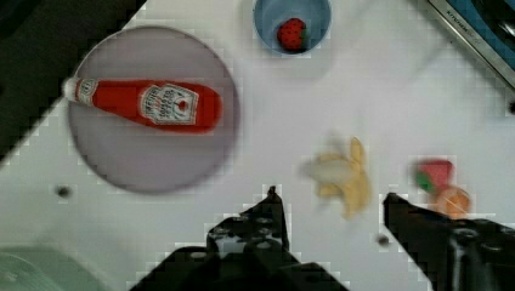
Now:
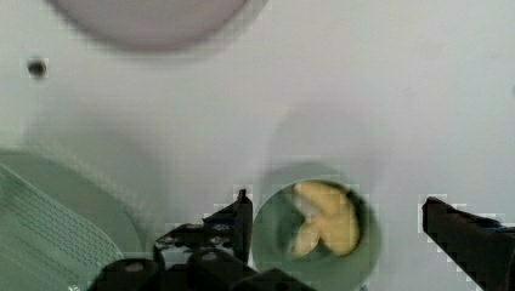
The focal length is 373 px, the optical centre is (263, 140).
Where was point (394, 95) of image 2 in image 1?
out of view
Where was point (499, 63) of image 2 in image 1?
out of view
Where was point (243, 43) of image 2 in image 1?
out of view
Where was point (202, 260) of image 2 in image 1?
on the gripper
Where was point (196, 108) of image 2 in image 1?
out of view
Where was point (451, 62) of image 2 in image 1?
out of view
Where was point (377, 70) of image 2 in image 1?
out of view
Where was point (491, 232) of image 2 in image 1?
on the gripper
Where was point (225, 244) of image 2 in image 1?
on the gripper
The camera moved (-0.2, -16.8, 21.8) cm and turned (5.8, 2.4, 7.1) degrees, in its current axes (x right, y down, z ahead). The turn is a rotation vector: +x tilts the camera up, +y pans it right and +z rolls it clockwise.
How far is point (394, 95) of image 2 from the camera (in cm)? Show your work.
Match in image 1: out of view, so can't triangulate
Depth by eye ~ 36.1 cm
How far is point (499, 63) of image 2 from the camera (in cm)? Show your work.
Match in image 1: out of view, so can't triangulate
Depth by eye ~ 35.5 cm
